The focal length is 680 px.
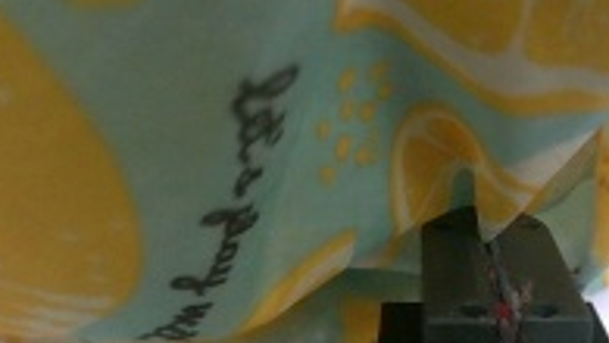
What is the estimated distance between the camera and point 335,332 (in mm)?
127

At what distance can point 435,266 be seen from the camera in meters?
0.087

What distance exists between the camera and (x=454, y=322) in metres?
0.075

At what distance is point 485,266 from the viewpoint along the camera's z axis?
3.40 inches

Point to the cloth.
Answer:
[238,204]

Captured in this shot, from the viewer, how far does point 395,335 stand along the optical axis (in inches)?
3.43
